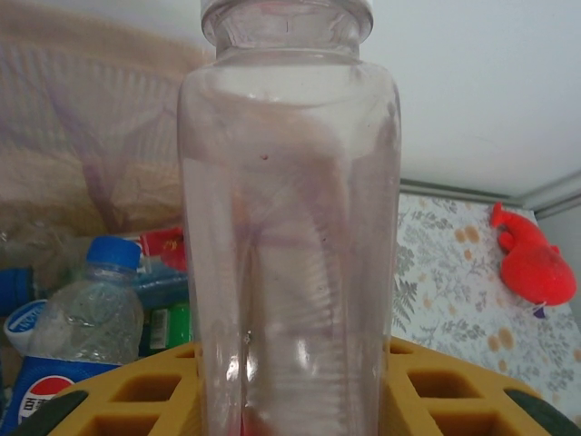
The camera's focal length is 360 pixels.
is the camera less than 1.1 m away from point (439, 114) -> Yes.
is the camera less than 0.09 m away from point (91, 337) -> No.
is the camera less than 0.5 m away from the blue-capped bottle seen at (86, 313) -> Yes.
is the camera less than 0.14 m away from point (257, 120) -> Yes.
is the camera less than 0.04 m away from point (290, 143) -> No.
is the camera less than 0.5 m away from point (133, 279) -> Yes.
